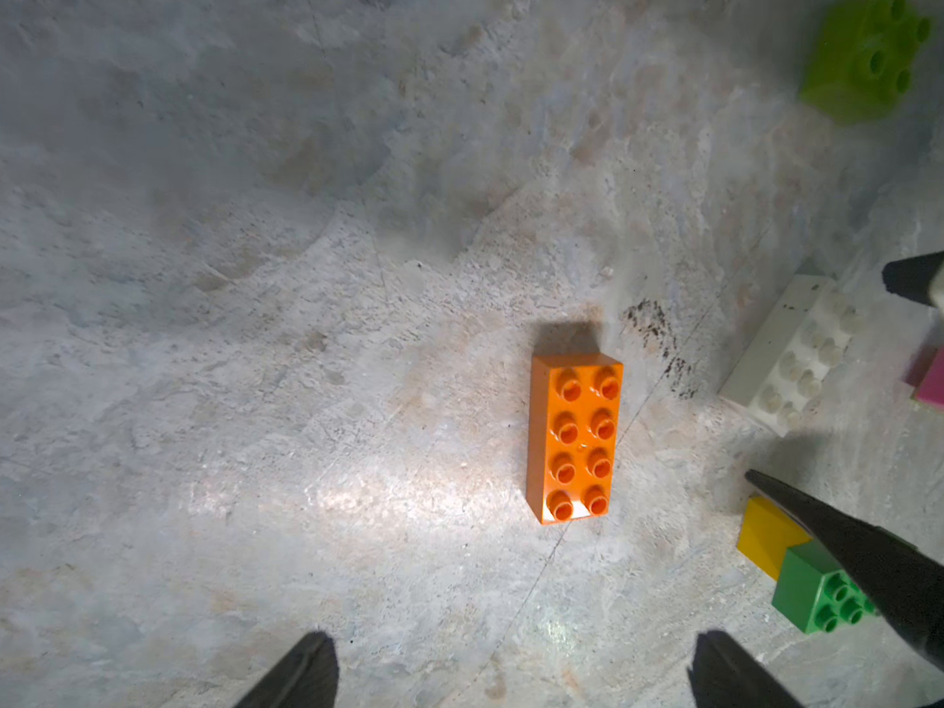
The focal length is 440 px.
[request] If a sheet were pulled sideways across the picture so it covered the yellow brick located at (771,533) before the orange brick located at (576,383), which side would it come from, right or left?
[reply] right
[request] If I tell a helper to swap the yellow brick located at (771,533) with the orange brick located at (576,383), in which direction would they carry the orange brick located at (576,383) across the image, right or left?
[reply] right
